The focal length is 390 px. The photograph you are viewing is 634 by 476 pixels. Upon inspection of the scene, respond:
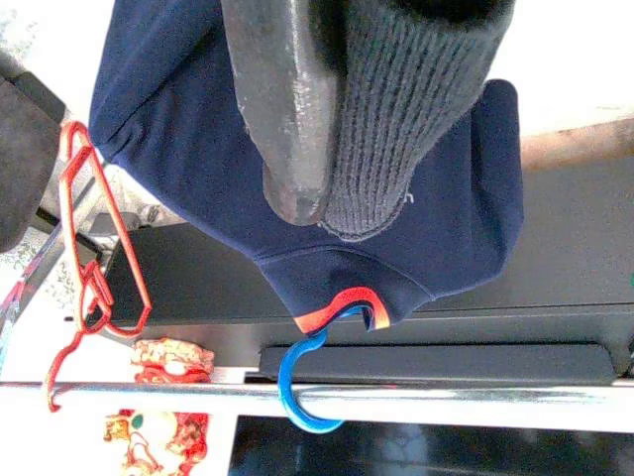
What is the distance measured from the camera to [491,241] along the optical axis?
1.207ft

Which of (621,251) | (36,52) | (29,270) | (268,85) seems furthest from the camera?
(36,52)

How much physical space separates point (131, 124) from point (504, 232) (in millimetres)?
328

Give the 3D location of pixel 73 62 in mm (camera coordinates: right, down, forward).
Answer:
(-571, -431, 924)

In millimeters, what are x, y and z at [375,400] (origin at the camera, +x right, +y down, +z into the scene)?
(34, 88, 225)

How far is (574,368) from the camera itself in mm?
769

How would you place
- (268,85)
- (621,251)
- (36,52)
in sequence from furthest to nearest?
(36,52) → (621,251) → (268,85)

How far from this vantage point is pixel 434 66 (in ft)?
0.212

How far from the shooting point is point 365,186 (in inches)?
2.82

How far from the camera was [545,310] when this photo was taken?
708 mm

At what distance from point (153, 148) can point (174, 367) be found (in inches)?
42.39

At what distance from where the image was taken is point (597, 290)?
2.221 feet

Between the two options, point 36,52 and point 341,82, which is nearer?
point 341,82

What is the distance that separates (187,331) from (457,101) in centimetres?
113.2

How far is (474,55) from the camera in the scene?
65 millimetres

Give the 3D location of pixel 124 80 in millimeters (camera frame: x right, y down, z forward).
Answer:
(-120, -103, 245)

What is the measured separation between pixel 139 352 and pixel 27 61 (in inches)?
33.20

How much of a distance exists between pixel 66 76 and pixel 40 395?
35.07 inches

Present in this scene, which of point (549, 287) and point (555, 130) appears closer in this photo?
point (549, 287)

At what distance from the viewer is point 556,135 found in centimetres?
95.4

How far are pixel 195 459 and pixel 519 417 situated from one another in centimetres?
102.0

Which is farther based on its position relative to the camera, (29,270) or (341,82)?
(29,270)

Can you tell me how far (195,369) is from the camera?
3.938 ft
